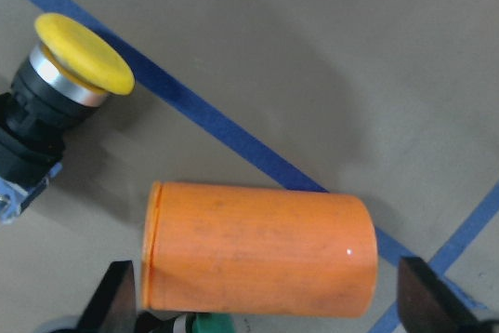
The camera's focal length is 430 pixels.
Vertical direction in the photo, the smooth orange plastic cylinder to the yellow button: up.
The yellow button sits, compared with the smooth orange plastic cylinder, to the left in the photo.
